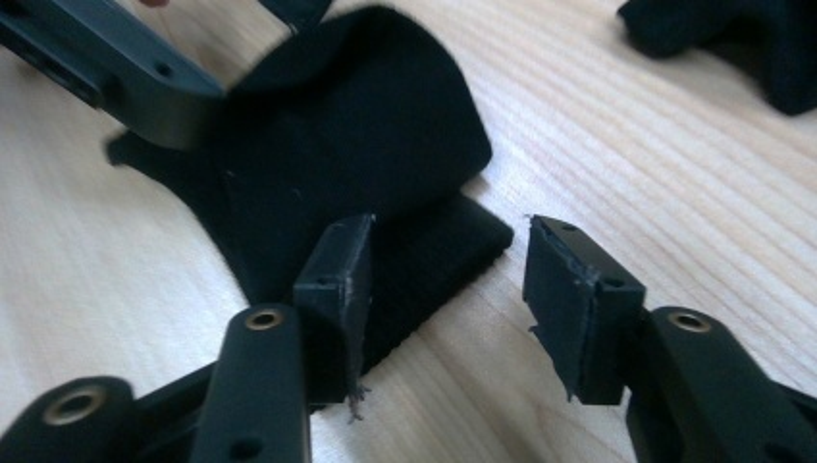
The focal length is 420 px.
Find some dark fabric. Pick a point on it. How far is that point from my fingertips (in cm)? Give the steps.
Where the fingertips would meet: pixel (440, 255), depth ≈ 11.2 cm
Dark fabric: pixel (347, 137), depth ≈ 11.8 cm
Ahead = object depth - fingertip depth = 11.8 - 11.2 = 0.6 cm
Right of the fingertips ≈ -2.6 cm
Down from the fingertips ≈ -3.3 cm
Distance = √(ahead² + right² + down²) = √(0.6² + (-2.6)² + (-3.3)²) = 4.2 cm
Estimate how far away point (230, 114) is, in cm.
13.0
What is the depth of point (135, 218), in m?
0.144
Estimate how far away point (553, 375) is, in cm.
10.7
